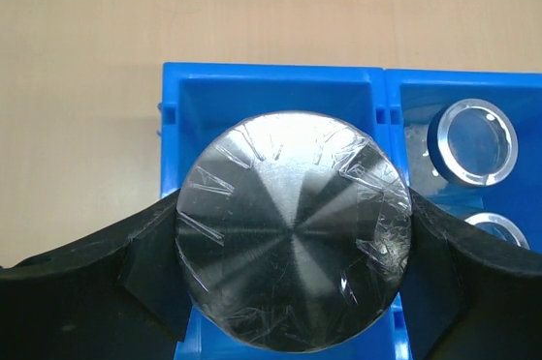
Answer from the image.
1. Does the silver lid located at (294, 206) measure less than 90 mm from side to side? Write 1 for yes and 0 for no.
1
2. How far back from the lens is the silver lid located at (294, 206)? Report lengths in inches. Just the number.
4.0
